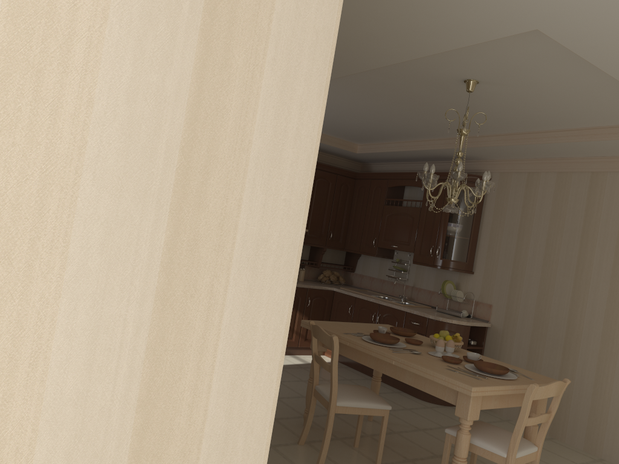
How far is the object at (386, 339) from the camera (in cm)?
358.8
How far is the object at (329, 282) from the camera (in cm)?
698.4
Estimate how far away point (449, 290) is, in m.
5.668
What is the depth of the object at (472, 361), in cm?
341.2
